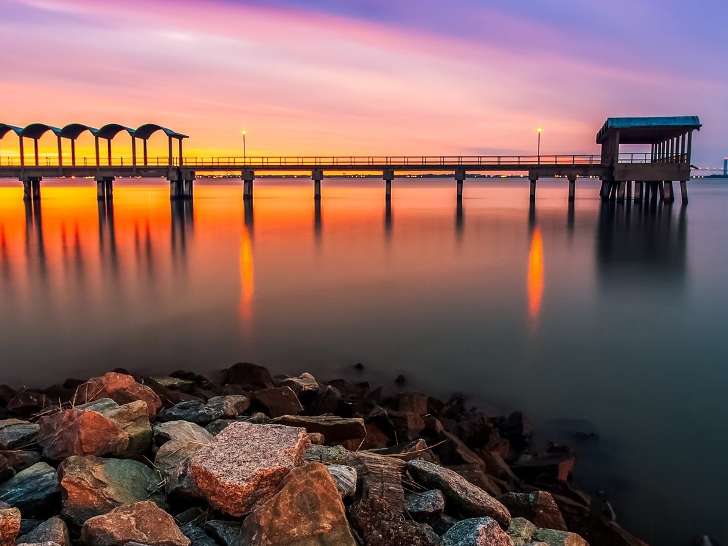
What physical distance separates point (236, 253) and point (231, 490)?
23023 millimetres

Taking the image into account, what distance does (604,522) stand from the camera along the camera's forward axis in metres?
5.64

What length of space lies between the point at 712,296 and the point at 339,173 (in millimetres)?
42822

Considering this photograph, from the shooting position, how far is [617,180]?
5131cm

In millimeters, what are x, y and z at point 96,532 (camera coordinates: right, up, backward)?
(-1763, -1711, -4163)

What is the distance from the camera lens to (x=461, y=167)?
54911mm

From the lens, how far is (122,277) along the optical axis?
20298mm

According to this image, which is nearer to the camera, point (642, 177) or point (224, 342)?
point (224, 342)

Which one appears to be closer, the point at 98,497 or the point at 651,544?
the point at 98,497

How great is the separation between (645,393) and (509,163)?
46144mm

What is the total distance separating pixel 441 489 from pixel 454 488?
0.11m

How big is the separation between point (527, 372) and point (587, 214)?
4150 centimetres

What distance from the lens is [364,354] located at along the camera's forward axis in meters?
11.8

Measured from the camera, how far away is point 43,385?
10030 millimetres

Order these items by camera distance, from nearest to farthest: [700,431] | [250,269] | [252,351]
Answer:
[700,431], [252,351], [250,269]

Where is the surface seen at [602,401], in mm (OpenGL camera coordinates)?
(3442, -1852, -9518)

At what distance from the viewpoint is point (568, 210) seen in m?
55.4

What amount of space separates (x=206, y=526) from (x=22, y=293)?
1543 cm

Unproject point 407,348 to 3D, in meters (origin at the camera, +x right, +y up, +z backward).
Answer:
(0.81, -1.42, -12.23)

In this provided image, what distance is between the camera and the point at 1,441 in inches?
235

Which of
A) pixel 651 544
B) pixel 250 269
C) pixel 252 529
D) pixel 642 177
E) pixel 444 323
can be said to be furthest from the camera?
pixel 642 177

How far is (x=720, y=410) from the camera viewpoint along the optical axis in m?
9.20

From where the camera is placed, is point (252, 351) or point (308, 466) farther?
point (252, 351)
